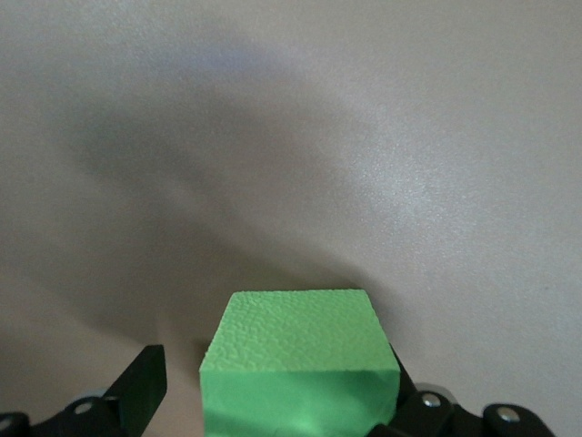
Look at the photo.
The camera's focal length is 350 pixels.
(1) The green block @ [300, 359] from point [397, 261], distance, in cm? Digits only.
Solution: 7.0
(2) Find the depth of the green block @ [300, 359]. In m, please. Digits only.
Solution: 0.110
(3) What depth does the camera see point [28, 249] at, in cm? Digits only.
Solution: 16.0
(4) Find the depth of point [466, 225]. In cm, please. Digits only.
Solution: 15.4
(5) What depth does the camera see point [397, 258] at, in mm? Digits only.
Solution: 158
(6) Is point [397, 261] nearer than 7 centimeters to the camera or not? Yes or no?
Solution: No
